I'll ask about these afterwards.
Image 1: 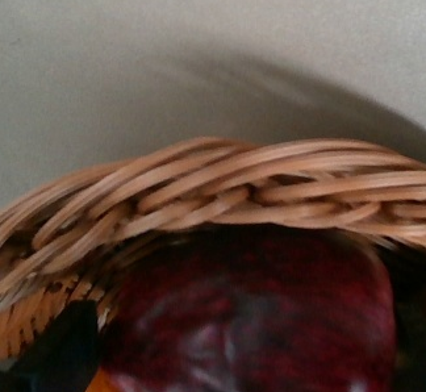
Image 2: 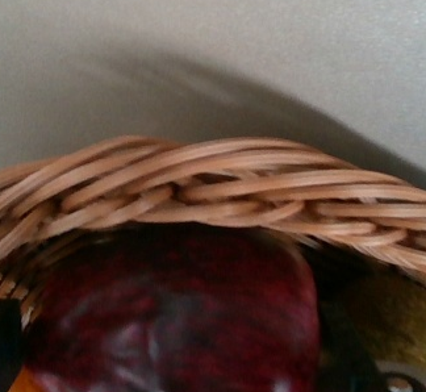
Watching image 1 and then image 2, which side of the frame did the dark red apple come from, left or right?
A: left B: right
B: right
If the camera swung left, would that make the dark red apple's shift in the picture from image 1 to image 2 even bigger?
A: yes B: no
B: no
